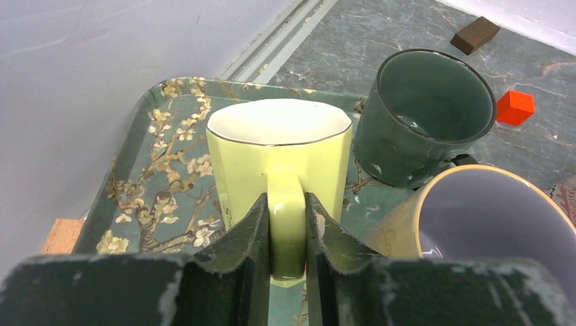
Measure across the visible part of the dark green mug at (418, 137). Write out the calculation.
True size ≈ 11.4 cm
Endpoints: (400, 186), (451, 56)
Apparent size = √((451 - 400)² + (186 - 56)²) = 140 px
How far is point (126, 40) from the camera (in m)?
0.243
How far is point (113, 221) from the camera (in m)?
0.247
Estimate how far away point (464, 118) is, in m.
0.239
